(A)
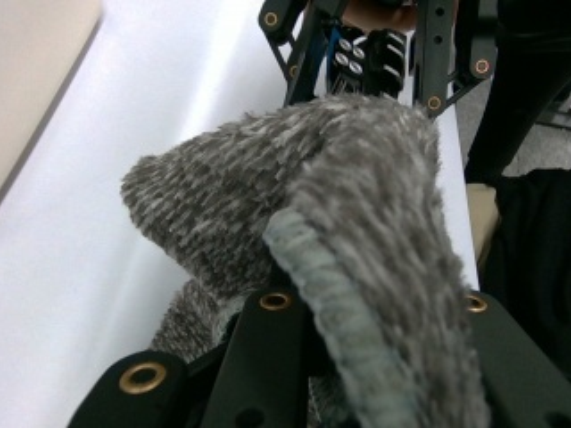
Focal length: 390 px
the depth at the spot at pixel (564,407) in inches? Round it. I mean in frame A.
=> 2 inches
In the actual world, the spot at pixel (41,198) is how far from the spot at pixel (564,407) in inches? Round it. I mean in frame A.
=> 11 inches
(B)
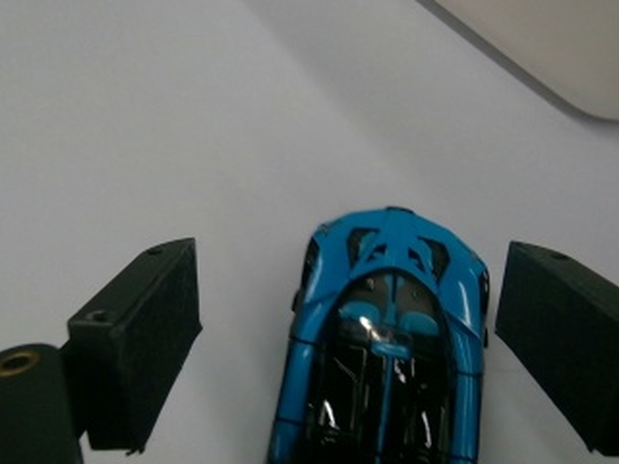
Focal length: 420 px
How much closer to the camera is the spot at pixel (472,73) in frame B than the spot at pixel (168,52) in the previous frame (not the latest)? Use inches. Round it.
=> 4 inches
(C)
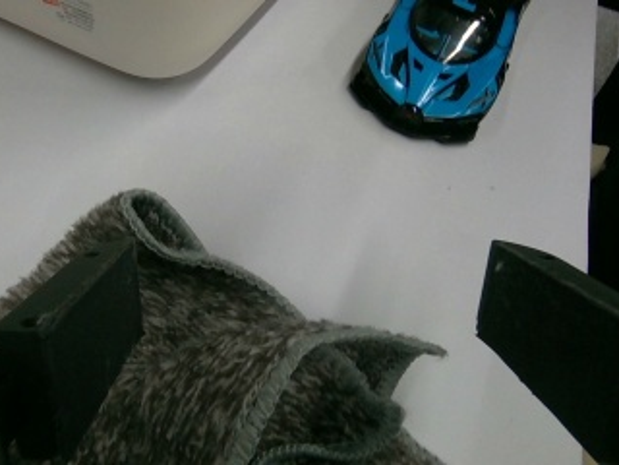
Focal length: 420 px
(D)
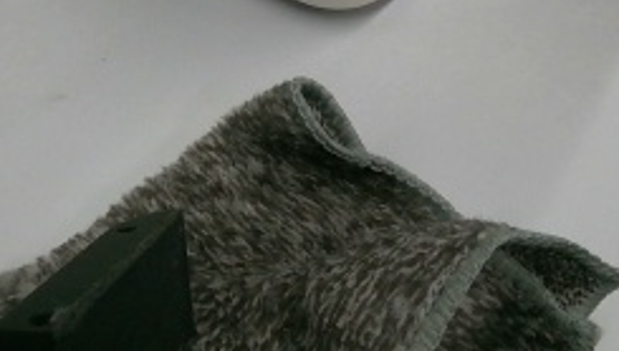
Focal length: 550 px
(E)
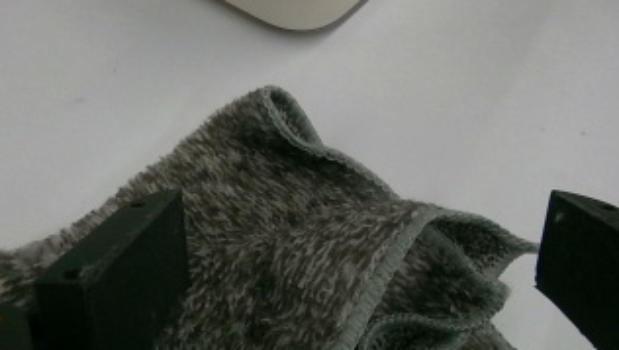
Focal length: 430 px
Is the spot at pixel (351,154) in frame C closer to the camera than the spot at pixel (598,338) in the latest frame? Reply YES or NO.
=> NO
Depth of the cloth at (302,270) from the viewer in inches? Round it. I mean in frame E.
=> 5 inches
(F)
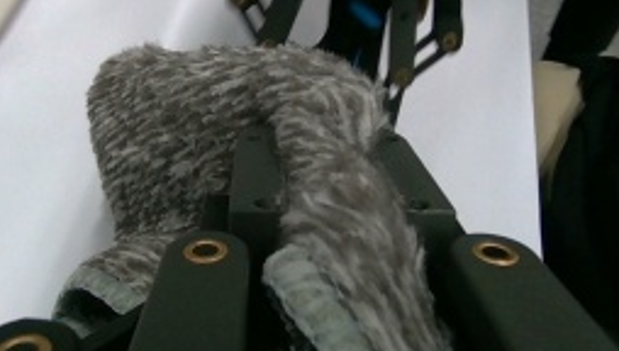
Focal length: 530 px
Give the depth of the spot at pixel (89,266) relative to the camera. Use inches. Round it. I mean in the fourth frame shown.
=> 3 inches
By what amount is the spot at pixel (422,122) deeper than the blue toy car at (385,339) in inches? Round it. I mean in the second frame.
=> 3 inches
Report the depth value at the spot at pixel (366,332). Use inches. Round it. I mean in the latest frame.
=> 3 inches
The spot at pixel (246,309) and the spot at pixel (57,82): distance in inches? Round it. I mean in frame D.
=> 5 inches
